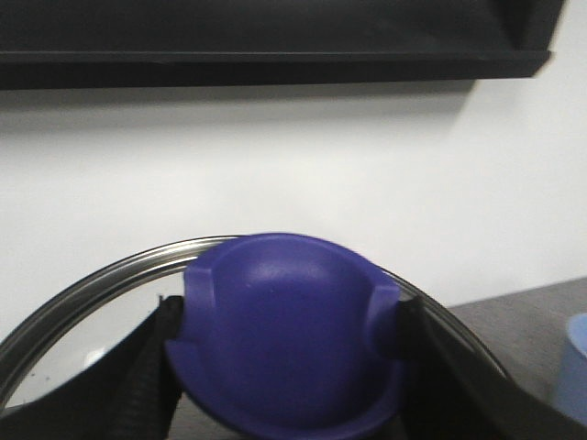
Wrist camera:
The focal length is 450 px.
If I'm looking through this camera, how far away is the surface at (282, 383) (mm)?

101 millimeters

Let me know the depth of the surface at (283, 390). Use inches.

3.9 inches

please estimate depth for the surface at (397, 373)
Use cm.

9.3 centimeters

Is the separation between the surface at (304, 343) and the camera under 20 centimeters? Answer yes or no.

yes

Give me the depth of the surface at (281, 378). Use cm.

10.2 centimeters

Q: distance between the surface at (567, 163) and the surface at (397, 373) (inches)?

21.4 inches

